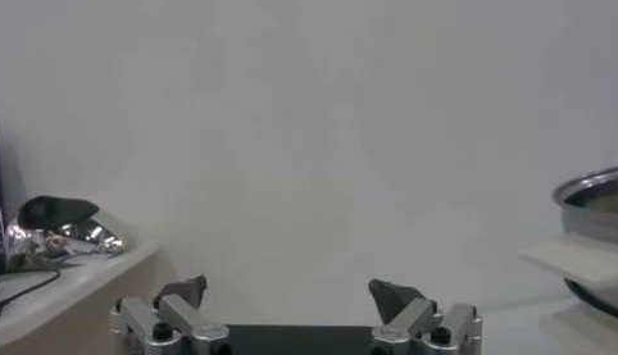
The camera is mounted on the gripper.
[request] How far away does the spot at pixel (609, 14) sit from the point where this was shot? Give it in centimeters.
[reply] 64.1
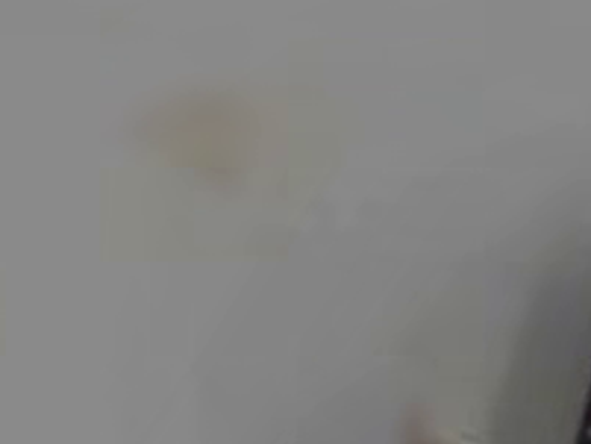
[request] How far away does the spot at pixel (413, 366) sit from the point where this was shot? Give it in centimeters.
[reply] 77.4
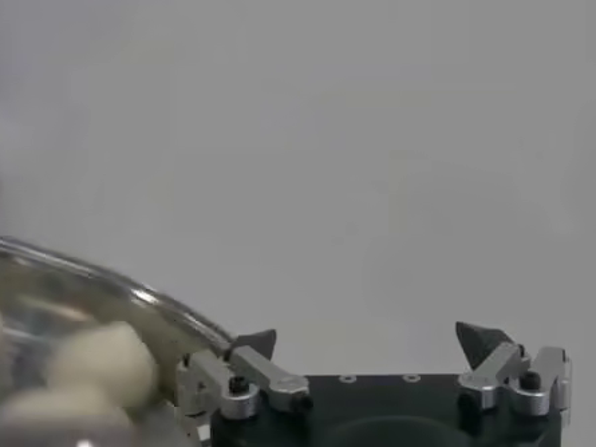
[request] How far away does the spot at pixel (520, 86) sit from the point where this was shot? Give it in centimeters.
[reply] 56.8
